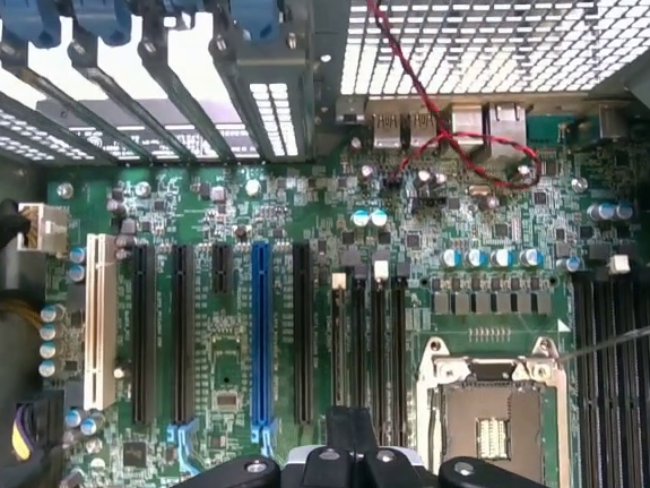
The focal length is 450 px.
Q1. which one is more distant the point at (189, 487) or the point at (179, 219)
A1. The point at (179, 219) is the more distant one.

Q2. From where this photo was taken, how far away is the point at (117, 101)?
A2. Estimated at 153 millimeters.

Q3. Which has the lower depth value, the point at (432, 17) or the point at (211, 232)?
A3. Closer: the point at (432, 17)

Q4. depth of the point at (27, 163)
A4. Looks like 222 millimeters.

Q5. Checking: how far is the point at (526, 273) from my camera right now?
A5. That's 232 millimeters.

